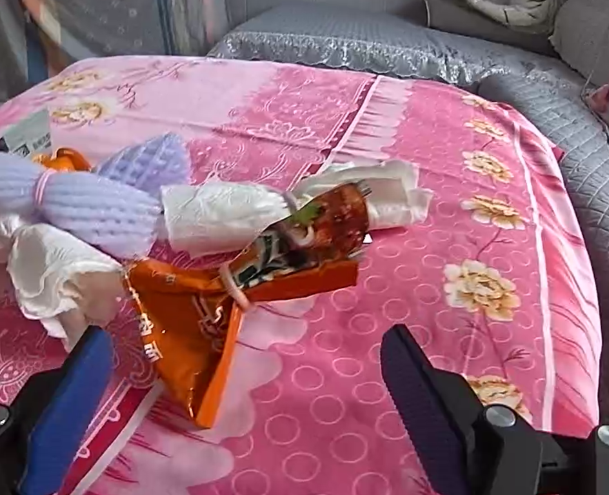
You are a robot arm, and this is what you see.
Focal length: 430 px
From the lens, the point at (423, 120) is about 17 inches away.
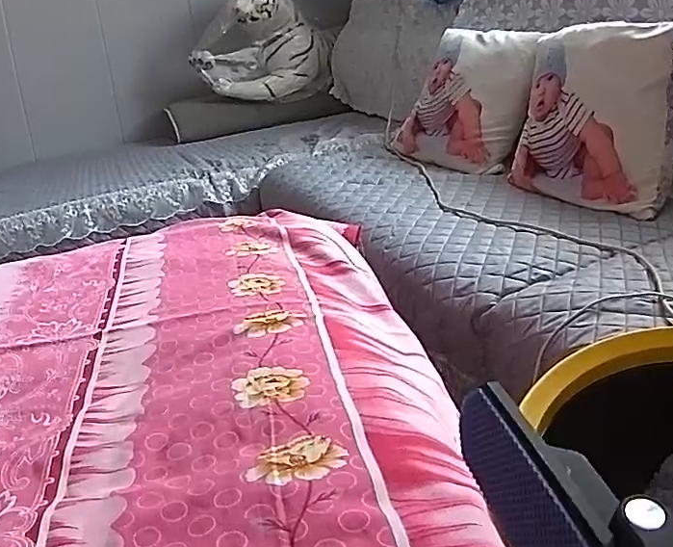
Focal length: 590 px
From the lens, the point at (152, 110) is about 93 inches away.
